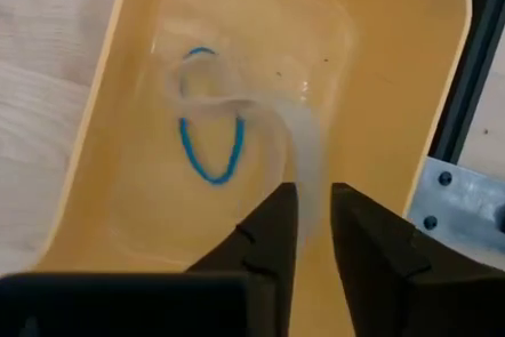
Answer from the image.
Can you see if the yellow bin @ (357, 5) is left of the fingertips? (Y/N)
N
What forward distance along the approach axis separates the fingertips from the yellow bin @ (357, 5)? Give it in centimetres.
around 12.1 centimeters
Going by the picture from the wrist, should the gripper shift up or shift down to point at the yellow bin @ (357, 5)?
up
